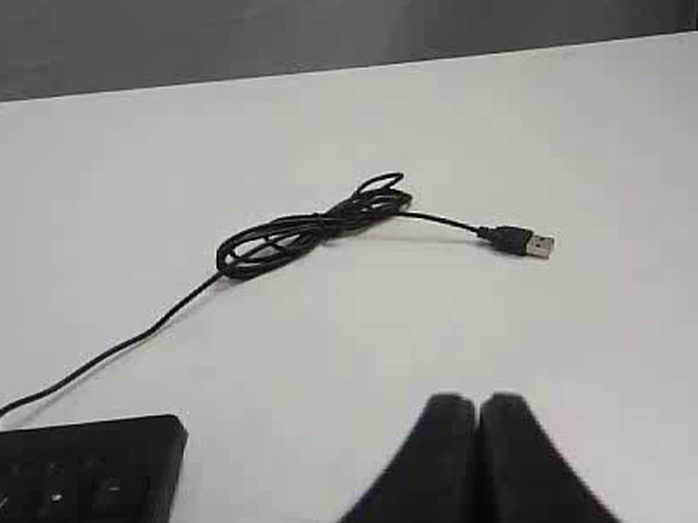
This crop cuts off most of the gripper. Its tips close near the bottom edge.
Given the gripper's current pointing direction, how far ahead of the fingertips is the keyboard at (37,522), in mm? Format: JSON
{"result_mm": 154}

As viewed from the wrist camera, by how much is the keyboard at (37,522) above or below the gripper's line, in mm? Format: JSON Positive means up.
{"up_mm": -119}

Which direction, left or right, aligns the end effector with the keyboard at (37,522)? Format: JSON
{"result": "left"}

